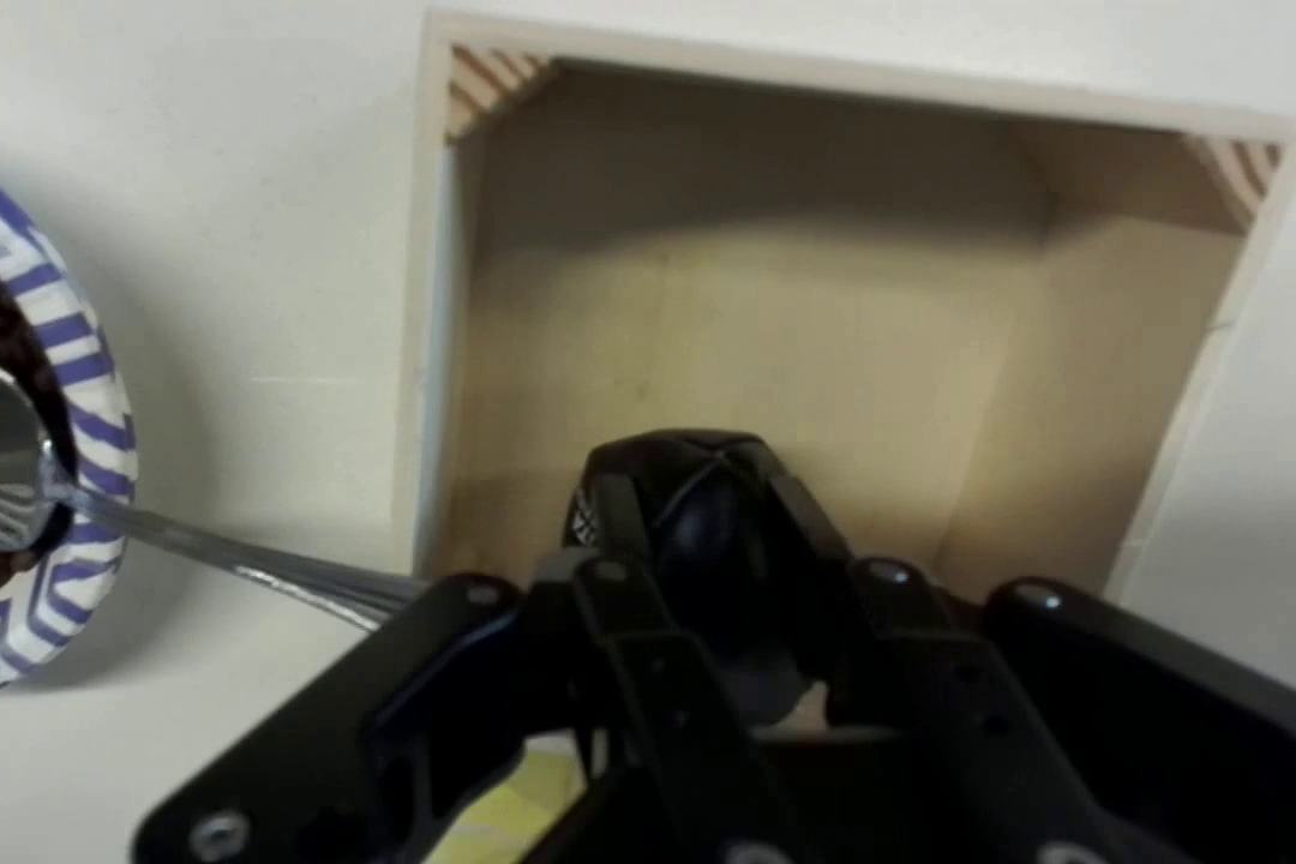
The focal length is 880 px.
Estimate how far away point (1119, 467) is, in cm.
16.0
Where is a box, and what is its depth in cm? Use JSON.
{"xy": [909, 271], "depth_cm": 19.8}
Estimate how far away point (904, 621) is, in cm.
11.2
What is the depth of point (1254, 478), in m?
0.213
